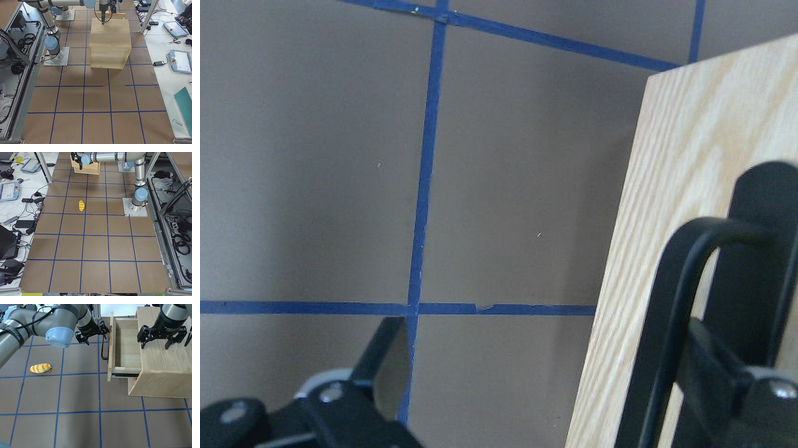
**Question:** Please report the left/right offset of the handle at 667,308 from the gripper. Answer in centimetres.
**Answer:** right: 3.9 centimeters

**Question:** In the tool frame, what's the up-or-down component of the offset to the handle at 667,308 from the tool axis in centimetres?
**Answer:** up: 1.7 centimeters

